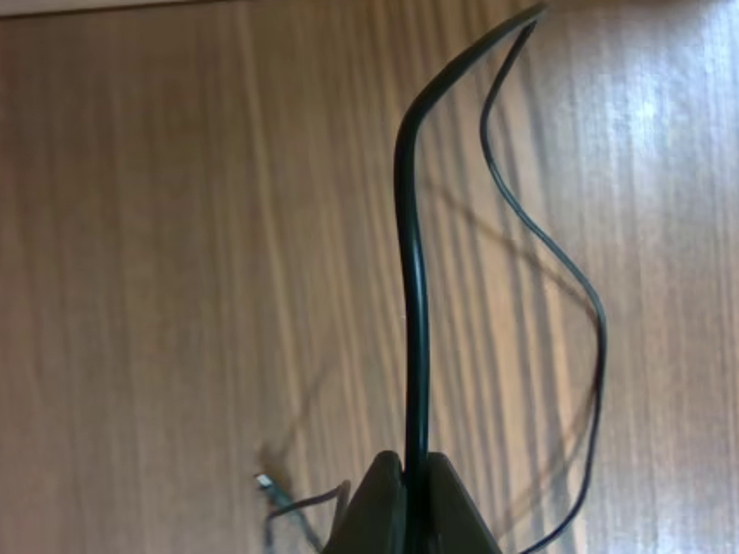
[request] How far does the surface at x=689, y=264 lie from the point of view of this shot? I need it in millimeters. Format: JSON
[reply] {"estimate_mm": 293}
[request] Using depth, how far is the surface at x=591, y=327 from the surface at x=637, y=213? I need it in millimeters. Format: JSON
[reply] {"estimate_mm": 67}
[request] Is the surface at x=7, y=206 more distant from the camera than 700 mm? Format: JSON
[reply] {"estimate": false}
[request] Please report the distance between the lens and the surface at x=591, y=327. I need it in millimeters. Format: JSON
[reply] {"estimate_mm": 294}
